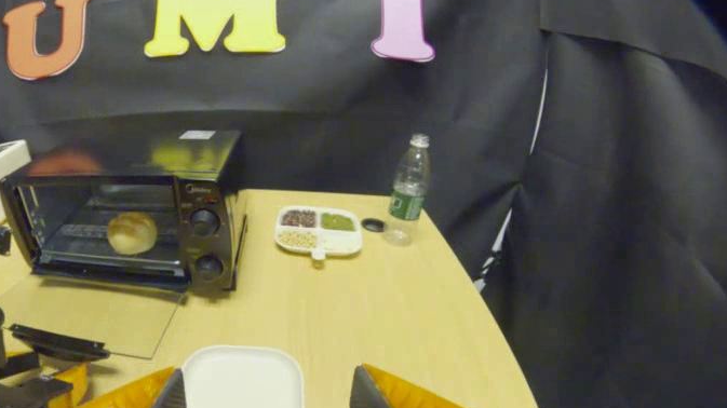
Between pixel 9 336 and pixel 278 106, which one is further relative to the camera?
pixel 278 106

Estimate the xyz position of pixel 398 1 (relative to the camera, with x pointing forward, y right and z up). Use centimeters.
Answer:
(74.4, 13.3, 58.4)

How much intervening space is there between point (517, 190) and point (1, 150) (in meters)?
1.38

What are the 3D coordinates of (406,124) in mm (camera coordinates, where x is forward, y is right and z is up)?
(876, 120, 231)

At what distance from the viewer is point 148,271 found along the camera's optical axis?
0.39m

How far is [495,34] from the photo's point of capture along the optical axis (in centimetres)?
82.3

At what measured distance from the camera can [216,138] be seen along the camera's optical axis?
495 mm

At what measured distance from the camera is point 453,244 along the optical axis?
1067mm

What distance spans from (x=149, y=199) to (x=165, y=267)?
0.648 ft

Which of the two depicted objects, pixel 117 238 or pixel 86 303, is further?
pixel 117 238

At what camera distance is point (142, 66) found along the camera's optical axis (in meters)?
0.65

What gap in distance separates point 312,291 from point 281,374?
0.16 meters

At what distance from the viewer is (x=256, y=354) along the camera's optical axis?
0.34m

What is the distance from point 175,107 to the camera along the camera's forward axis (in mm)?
713

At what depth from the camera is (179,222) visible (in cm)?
36.8

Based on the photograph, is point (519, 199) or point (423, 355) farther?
point (519, 199)

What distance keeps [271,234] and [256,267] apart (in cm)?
9.8

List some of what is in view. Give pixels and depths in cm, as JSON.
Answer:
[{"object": "plate", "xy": [244, 395], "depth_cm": 29.0}]
